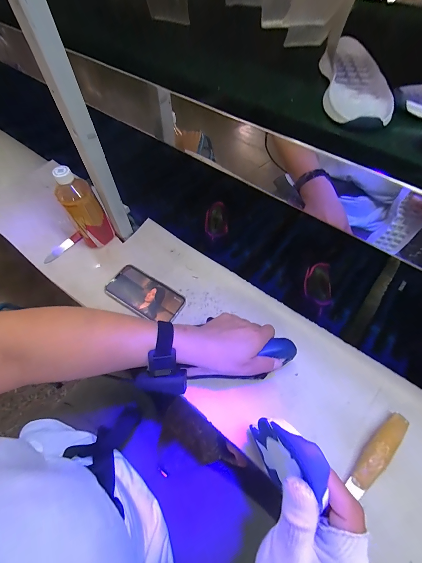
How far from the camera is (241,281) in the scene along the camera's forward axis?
54.4cm

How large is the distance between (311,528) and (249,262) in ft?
1.666

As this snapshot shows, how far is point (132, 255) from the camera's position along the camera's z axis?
600 mm

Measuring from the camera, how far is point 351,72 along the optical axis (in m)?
0.386

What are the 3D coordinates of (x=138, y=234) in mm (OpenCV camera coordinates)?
(-171, -110, 610)

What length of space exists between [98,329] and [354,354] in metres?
0.443

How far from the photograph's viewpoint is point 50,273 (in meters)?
0.576

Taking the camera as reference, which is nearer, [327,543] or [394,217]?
[327,543]

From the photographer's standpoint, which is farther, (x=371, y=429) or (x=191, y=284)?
(x=191, y=284)

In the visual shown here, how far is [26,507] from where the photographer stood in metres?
0.228

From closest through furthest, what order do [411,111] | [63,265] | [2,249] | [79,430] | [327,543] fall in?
[327,543], [411,111], [79,430], [63,265], [2,249]

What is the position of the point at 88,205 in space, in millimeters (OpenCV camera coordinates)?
(-242, -149, 506)

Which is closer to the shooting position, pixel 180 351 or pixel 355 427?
pixel 180 351

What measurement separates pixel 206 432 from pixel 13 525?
3.037 feet

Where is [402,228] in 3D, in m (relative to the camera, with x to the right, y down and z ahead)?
(0.398, -0.109, 0.533)

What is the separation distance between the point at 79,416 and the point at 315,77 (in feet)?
2.406

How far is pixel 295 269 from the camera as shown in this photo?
63.7 centimetres

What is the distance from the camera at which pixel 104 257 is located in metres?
0.599

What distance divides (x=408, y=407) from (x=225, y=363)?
1.092 feet

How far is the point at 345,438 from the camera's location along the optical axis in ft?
1.323

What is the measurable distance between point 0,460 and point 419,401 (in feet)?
1.929

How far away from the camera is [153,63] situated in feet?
1.334

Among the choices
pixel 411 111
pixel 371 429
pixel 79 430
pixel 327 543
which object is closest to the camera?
pixel 327 543
